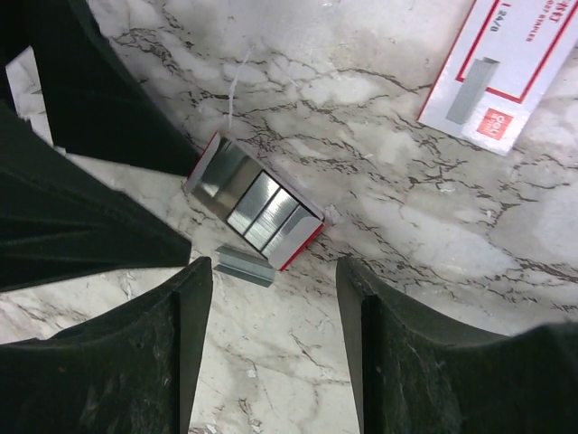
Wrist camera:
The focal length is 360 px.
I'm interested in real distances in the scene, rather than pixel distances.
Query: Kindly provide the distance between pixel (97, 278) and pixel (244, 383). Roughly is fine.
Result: 129 mm
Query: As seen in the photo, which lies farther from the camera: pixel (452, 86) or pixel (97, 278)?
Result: pixel (97, 278)
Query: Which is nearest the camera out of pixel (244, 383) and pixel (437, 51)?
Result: pixel (437, 51)
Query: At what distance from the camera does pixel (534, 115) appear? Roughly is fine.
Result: 146 mm
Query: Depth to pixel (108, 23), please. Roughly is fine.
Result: 195 mm
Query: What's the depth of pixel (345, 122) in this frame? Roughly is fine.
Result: 171 mm
